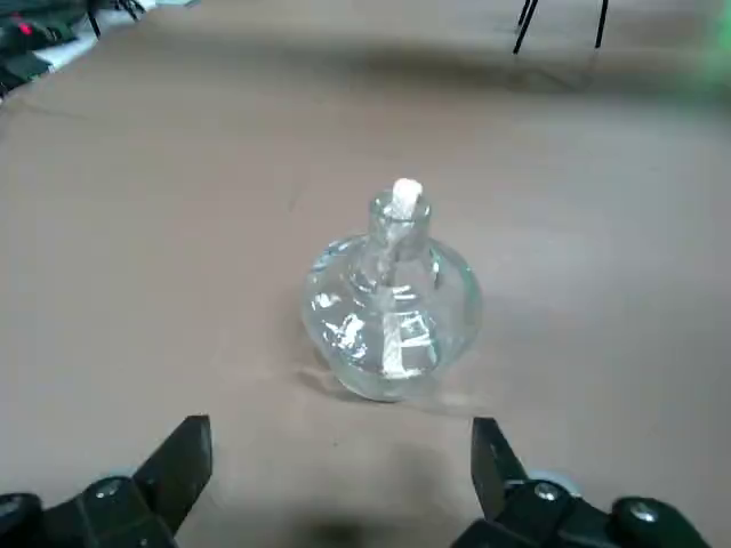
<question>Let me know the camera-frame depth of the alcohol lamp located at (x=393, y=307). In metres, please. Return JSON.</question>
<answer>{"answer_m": 0.19}</answer>
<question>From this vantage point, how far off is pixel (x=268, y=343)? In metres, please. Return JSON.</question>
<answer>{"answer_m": 0.23}</answer>
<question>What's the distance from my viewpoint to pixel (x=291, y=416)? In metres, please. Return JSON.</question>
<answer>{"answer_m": 0.20}</answer>
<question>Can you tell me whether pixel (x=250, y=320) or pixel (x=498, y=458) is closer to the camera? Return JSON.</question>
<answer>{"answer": "pixel (x=498, y=458)"}</answer>
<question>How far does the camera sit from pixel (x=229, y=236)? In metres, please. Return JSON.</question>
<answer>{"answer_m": 0.28}</answer>
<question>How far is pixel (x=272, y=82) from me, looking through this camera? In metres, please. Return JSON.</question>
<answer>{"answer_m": 0.44}</answer>
